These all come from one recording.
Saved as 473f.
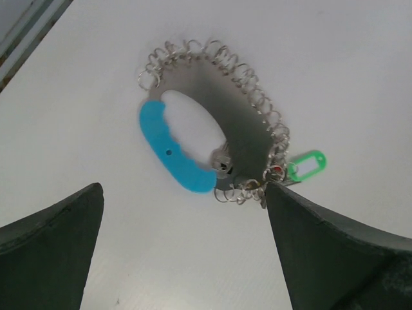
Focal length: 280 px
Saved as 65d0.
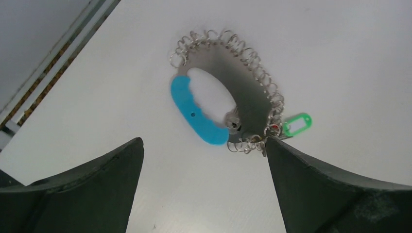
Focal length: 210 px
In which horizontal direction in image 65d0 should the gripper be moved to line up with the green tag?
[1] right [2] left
1
